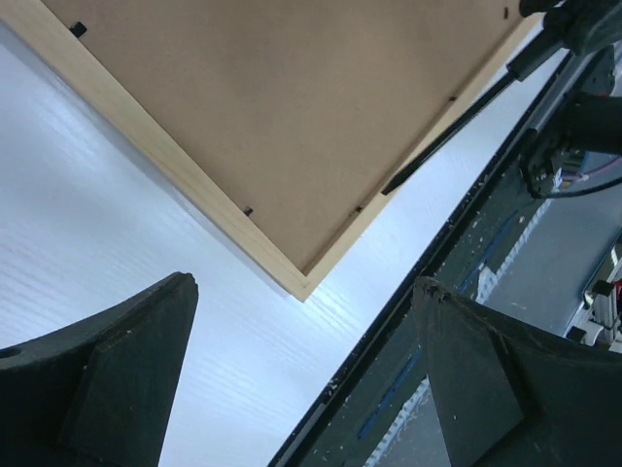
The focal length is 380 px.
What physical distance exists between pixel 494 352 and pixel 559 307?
71.0 cm

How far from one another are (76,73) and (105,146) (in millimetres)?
34

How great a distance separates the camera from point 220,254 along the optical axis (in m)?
0.24

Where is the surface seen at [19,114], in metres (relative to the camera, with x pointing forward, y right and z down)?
(0.162, -0.125, -0.052)

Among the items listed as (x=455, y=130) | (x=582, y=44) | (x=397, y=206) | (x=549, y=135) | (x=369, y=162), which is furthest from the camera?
(x=549, y=135)

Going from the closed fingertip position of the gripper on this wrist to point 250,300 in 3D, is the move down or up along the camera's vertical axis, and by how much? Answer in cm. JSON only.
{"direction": "down", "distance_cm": 2.6}

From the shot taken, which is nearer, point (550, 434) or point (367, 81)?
point (550, 434)

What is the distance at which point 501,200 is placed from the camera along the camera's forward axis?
1.409ft

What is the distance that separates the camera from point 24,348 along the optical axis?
77 mm

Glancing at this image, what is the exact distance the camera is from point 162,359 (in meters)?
0.12

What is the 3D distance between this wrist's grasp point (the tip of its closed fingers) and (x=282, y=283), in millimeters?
118

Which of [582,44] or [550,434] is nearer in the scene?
[550,434]

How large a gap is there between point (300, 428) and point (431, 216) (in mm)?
230

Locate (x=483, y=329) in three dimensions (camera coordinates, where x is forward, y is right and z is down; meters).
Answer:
(0.091, 0.041, 0.022)

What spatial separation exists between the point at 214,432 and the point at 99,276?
0.511 feet

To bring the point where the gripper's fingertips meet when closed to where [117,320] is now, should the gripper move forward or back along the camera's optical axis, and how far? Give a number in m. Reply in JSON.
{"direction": "back", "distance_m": 0.054}

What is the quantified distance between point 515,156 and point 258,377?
1.176 feet

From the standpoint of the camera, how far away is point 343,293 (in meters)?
0.32

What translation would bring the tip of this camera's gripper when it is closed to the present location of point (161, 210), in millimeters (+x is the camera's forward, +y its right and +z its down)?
(60, -79, -32)

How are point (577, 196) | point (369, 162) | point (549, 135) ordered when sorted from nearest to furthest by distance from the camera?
point (369, 162), point (549, 135), point (577, 196)

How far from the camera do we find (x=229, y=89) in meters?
0.20

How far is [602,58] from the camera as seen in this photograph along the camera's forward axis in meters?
0.45

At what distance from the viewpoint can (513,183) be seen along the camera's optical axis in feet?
1.43

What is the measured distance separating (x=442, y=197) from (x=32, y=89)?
12.47 inches

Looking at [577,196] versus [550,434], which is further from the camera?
[577,196]

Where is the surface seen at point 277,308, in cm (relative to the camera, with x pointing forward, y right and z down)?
(28.2, -2.5, 5.4)

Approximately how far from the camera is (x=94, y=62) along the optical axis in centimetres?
16.5
